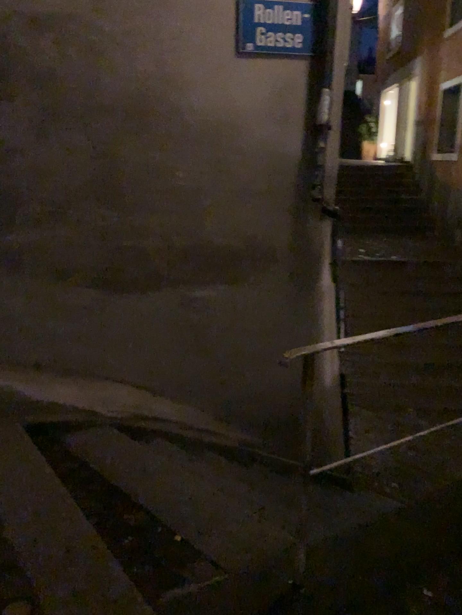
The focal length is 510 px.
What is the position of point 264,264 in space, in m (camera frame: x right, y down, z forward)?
(0.24, -0.25, 3.51)

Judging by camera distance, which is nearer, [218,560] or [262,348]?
[218,560]

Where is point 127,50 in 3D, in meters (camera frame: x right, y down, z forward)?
(-0.59, -1.45, 2.95)

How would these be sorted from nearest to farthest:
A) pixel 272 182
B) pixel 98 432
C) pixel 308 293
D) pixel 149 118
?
1. pixel 98 432
2. pixel 149 118
3. pixel 272 182
4. pixel 308 293

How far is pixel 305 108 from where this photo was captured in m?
3.25

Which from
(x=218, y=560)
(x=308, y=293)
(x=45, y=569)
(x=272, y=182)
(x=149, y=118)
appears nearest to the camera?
(x=45, y=569)

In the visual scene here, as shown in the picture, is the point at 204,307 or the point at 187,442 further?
the point at 204,307

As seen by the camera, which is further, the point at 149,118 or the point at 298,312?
the point at 298,312

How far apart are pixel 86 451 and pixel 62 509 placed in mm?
633

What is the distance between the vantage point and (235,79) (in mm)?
3115

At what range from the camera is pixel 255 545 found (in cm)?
200

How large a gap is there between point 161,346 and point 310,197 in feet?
4.69

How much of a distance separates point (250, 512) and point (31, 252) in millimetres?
2031

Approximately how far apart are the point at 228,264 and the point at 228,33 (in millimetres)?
1404

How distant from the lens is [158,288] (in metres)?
3.40

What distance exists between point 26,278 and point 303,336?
192 cm

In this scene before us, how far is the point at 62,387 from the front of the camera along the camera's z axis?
10.7 ft

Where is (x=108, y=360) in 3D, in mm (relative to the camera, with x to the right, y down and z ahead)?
(-826, 405, 3473)

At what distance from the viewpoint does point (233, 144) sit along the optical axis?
323 cm

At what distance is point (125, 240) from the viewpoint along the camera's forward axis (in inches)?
128

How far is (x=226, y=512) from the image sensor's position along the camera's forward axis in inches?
87.1

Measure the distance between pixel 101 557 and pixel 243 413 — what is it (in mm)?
2083

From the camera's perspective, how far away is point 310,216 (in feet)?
11.3
